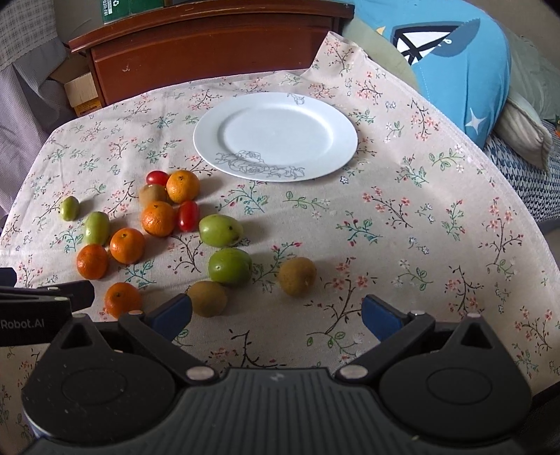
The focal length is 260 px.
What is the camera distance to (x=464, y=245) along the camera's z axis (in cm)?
22.5

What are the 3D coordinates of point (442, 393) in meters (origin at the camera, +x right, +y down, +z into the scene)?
(0.038, 0.036, 0.042)

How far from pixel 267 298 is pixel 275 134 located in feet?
0.693

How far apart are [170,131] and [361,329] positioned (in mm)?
335

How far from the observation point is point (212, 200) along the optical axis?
249mm

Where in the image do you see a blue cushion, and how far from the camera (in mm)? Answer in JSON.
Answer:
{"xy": [461, 59], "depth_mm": 165}

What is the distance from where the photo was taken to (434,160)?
0.814 feet

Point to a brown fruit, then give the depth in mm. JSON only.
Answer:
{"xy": [208, 298], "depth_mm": 171}

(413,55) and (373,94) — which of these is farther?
(373,94)

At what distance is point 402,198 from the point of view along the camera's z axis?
262 millimetres

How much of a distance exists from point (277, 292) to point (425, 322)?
13.1cm

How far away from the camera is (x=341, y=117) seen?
32.9 cm

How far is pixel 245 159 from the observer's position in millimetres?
282

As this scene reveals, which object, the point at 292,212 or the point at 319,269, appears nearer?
the point at 319,269

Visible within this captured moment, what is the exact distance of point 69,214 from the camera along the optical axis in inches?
8.79

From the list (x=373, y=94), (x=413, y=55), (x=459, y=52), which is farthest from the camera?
(x=373, y=94)

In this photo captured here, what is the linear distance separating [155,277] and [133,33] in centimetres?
39.8

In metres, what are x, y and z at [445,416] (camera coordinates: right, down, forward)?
(0.035, 0.037, 0.035)

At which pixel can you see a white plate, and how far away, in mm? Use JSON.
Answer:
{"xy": [276, 136], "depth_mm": 310}

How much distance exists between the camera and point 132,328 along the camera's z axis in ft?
0.240
